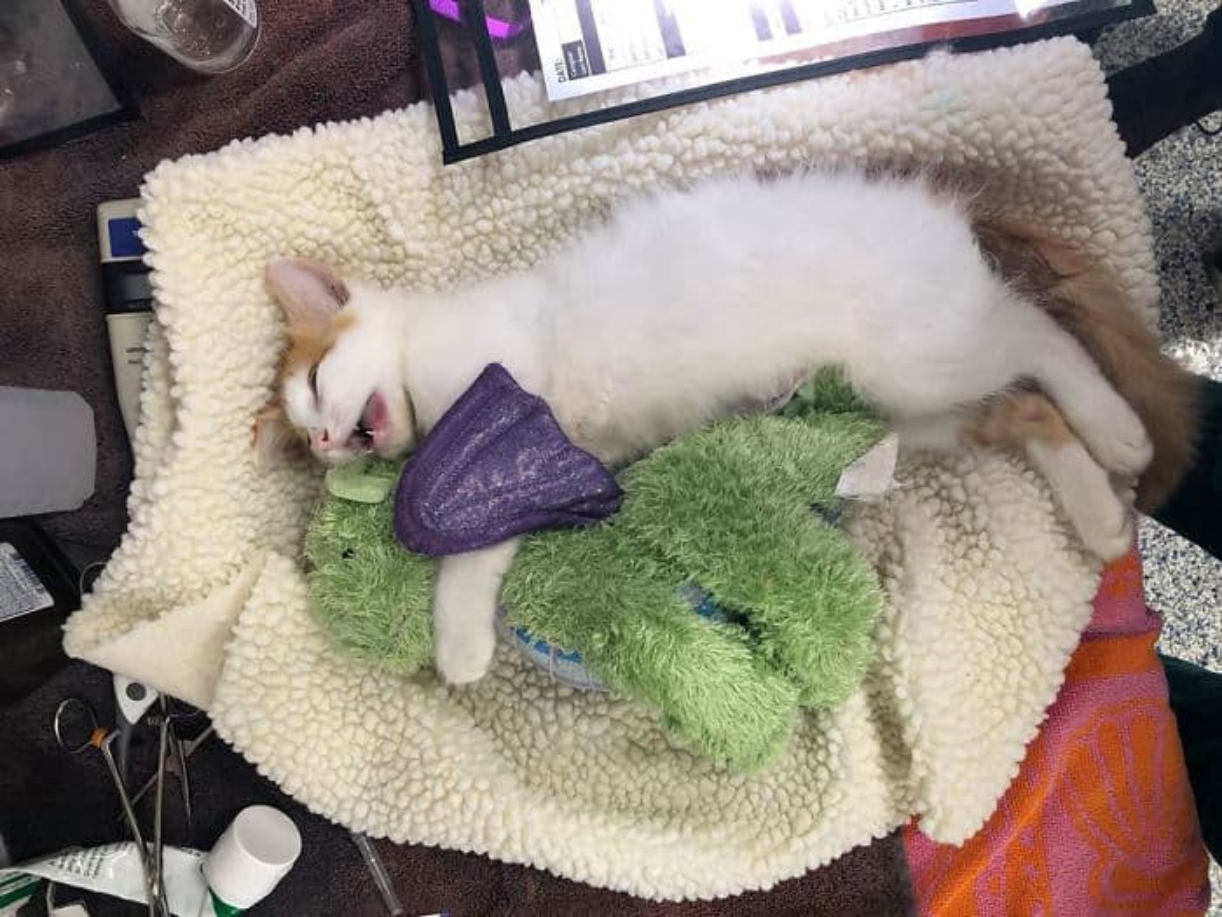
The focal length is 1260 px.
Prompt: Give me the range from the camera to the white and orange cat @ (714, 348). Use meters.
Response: 0.583

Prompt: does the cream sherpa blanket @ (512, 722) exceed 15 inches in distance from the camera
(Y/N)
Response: Y

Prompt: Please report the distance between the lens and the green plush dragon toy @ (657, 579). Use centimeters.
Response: 55.9

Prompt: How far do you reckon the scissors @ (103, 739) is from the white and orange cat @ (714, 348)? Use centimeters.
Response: 37.0

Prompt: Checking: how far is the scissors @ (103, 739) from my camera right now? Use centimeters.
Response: 64.7

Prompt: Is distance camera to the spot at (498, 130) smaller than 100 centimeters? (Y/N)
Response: Y

